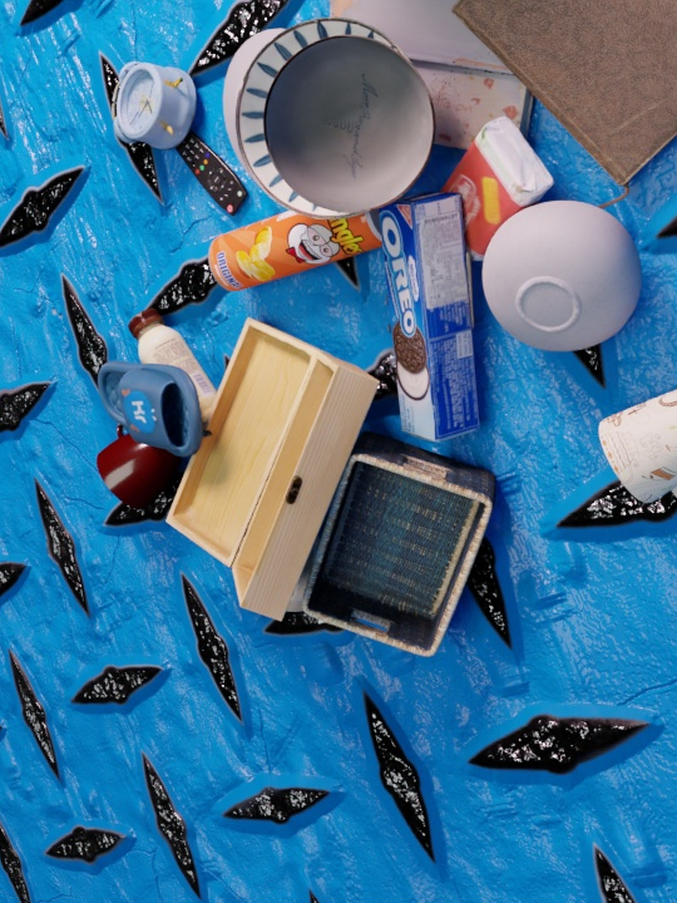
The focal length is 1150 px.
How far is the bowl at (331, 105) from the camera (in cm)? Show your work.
Opposite edges: (230, 128), (433, 128)
Actual span parallel to the image plane ≈ 19.0 cm
Span in pixels = 433 − 230 = 203 px
Depth = focal length × actual span ÷ span in pixels = 1150 × 19.0 ÷ 203 = 107.6 cm
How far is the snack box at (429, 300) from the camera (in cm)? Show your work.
Opposite edges: (419, 196), (446, 437)
Actual span parallel to the image plane ≈ 22.6 cm
Span in pixels = √((446 − 419)² + (437 − 196)²) = 243 px
Depth = focal length × actual span ÷ span in pixels = 1150 × 22.6 ÷ 243 = 107.0 cm
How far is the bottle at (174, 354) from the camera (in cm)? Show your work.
Opposite edges: (131, 319), (215, 400)
Actual span parallel to the image plane ≈ 13.5 cm
Span in pixels = √((215 − 131)² + (400 − 319)²) = 117 px
Depth = focal length × actual span ÷ span in pixels = 1150 × 13.5 ÷ 117 = 132.7 cm
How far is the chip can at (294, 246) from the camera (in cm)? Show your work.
Opposite edges: (208, 267), (369, 220)
Actual span parallel to the image plane ≈ 17.0 cm
Span in pixels = √((369 − 208)² + (267 − 220)²) = 168 px
Depth = focal length × actual span ÷ span in pixels = 1150 × 17.0 ÷ 168 = 116.4 cm
